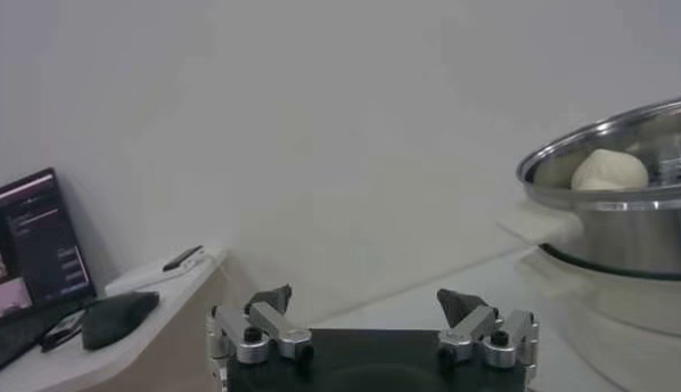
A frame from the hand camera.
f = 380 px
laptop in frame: 1
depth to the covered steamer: not in view
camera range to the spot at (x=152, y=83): 65.7 cm
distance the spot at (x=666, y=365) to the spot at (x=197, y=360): 75.4 cm
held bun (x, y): not in view
